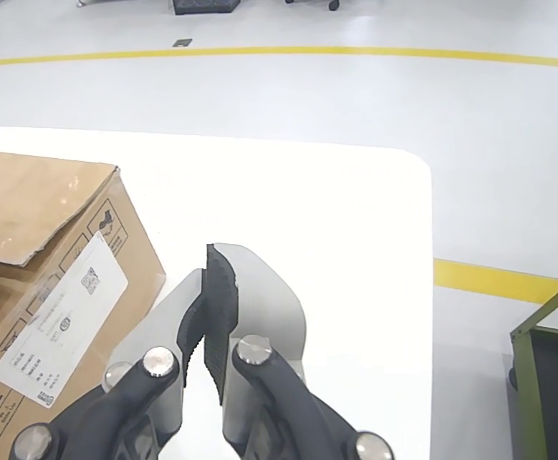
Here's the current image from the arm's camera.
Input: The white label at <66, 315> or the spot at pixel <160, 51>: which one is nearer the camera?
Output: white label at <66, 315>
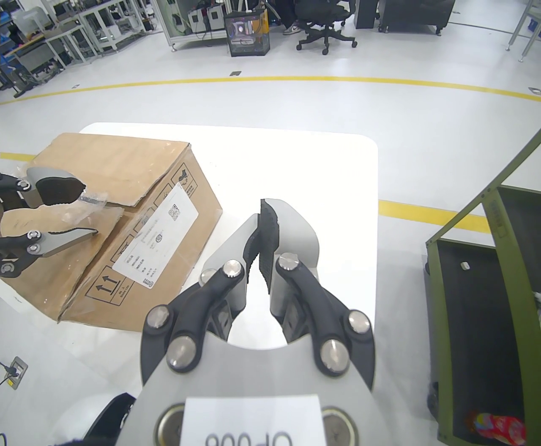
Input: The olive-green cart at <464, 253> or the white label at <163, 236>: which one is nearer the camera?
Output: white label
